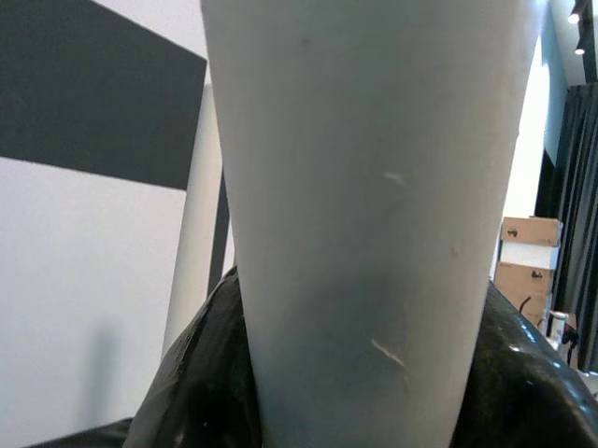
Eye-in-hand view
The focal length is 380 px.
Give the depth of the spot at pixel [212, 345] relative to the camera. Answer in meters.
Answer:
About 0.061 m.
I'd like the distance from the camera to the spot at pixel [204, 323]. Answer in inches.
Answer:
About 2.6 in.
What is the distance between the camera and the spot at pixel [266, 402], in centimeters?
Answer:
About 6.3 cm.
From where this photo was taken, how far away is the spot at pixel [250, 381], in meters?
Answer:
About 0.062 m.
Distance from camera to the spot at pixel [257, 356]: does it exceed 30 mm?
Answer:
Yes.
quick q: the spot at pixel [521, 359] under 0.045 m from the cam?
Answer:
No.
